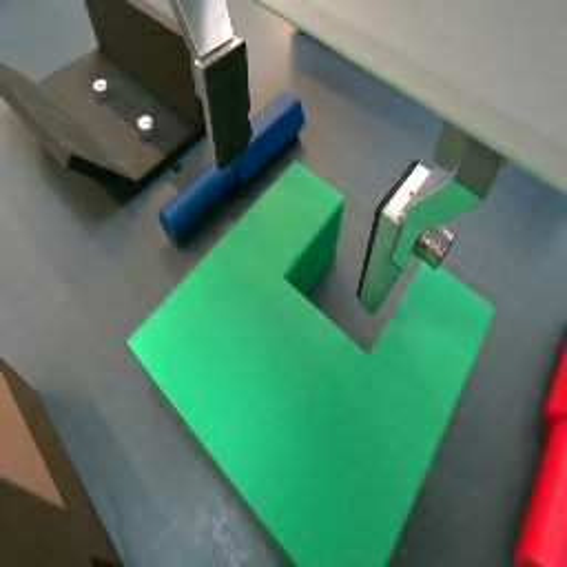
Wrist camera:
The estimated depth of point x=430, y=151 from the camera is 0.219 metres.
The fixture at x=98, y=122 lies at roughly 0.223 metres from the camera.
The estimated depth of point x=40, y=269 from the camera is 0.179 metres.
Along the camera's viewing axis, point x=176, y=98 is 0.222 metres out.
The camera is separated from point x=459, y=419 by 0.143 metres.
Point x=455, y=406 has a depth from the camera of 0.145 metres.
